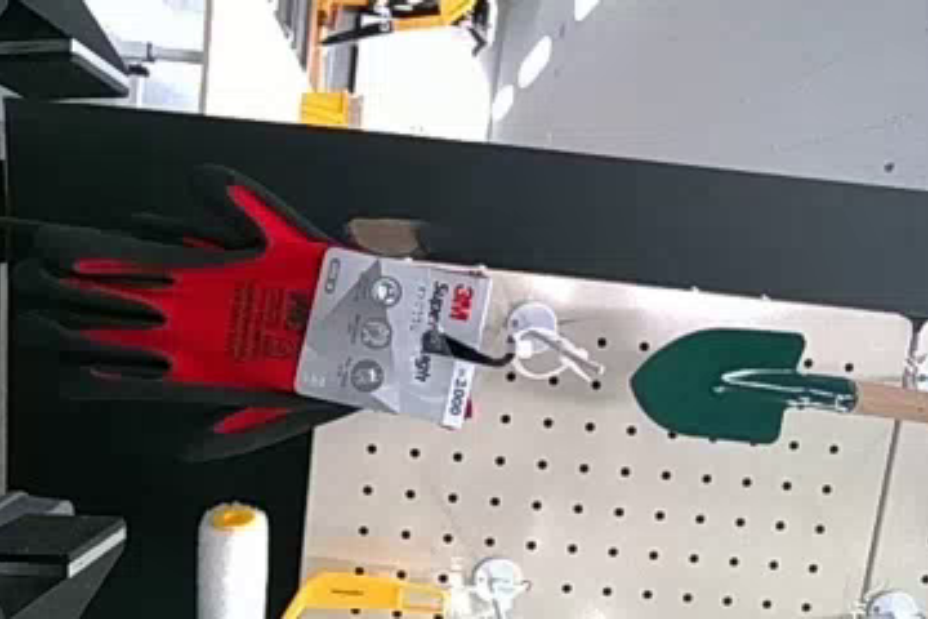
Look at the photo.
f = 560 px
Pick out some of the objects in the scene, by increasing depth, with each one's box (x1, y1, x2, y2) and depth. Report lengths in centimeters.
- red and black glove: [13, 165, 353, 462], 27.6 cm
- white paint roller: [198, 506, 268, 619], 33.3 cm
- white plastic hook: [472, 557, 531, 619], 38.2 cm
- white pegboard: [304, 273, 910, 619], 38.5 cm

